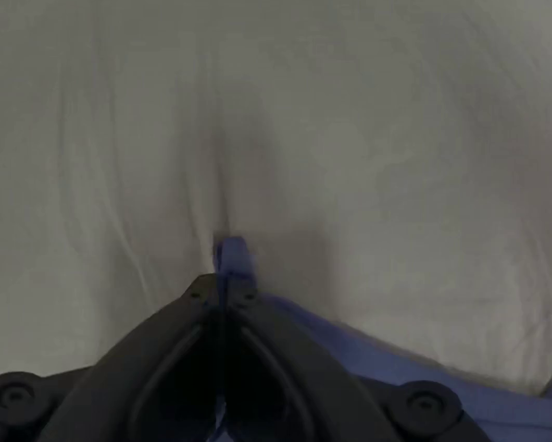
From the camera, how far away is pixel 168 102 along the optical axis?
0.477 feet

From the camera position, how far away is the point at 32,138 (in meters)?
0.132

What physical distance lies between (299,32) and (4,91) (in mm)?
229

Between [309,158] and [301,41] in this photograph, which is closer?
[309,158]

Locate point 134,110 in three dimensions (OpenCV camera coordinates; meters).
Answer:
(-0.079, -0.060, 0.143)

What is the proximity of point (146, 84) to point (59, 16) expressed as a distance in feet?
0.524

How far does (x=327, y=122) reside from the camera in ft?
0.490

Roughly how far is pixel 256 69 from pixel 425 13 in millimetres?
177

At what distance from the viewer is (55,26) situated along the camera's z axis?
0.167m

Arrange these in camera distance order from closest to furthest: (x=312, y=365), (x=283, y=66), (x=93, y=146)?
(x=312, y=365) → (x=93, y=146) → (x=283, y=66)

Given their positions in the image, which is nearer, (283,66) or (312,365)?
(312,365)

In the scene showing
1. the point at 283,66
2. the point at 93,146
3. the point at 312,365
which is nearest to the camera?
the point at 312,365

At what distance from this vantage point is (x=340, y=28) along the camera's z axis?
0.177 m

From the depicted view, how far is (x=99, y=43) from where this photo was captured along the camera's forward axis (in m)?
0.160

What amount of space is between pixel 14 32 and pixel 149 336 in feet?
1.037

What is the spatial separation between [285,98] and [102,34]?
0.154 meters

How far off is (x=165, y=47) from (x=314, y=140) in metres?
0.117

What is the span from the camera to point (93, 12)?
0.568ft

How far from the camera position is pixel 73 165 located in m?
0.131

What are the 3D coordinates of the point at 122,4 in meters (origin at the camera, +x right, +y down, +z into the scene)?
(-0.127, -0.180, 0.177)

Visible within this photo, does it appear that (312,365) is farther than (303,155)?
No

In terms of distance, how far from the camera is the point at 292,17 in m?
0.178

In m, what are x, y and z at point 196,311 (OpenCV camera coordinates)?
(-0.024, 0.029, 0.090)
